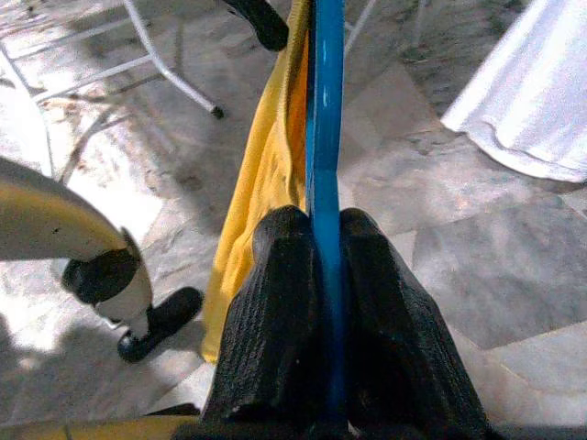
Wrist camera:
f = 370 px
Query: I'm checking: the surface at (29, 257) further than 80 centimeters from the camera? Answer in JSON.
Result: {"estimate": false}
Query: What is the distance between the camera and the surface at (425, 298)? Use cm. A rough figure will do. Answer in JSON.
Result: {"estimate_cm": 7}
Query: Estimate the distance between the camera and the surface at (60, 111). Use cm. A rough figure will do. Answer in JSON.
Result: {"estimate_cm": 109}
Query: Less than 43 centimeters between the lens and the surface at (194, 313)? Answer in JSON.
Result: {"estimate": false}
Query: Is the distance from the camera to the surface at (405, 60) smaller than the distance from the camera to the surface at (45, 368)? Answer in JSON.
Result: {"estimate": false}
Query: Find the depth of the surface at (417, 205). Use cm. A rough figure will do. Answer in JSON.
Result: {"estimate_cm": 93}
